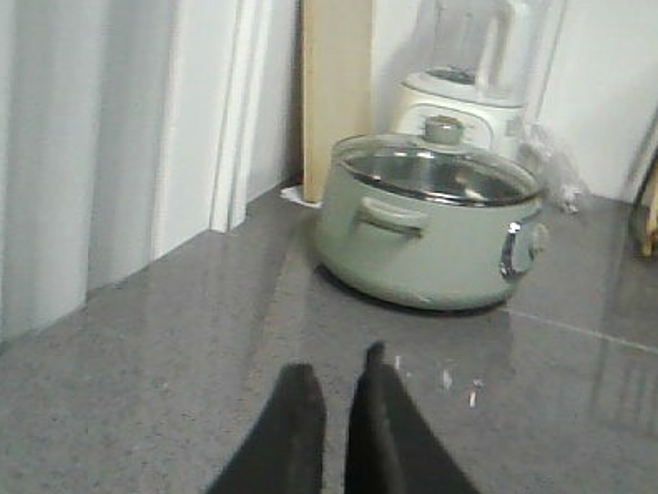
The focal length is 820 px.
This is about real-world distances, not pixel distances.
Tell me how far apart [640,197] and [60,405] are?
1.10m

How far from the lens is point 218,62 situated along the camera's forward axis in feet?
3.07

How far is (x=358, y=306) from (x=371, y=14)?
61.9cm

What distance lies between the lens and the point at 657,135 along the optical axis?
1.39m

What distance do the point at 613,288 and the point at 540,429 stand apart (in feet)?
1.30

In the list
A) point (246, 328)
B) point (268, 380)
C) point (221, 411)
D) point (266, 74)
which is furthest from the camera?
point (266, 74)

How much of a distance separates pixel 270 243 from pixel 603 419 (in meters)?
0.44

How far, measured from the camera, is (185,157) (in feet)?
3.04

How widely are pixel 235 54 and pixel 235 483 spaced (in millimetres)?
917

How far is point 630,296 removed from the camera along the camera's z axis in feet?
3.42

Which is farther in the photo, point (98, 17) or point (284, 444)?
point (98, 17)

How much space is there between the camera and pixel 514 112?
1.24 meters

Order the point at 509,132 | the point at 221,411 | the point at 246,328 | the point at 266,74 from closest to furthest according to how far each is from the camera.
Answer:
the point at 221,411 < the point at 246,328 < the point at 266,74 < the point at 509,132

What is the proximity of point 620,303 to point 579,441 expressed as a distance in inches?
13.57

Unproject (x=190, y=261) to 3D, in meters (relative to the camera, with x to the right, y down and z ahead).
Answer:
(-0.155, 0.016, 0.920)

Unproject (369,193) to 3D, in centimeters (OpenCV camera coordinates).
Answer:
(4.3, -5.6, 85.7)

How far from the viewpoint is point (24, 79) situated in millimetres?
676

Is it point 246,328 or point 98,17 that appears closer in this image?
point 98,17

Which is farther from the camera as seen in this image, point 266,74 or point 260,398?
point 266,74

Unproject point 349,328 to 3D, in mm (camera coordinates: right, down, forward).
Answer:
(21, 82, 838)

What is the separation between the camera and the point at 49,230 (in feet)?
2.48

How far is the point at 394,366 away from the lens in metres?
0.78

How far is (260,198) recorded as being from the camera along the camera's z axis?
1147 millimetres
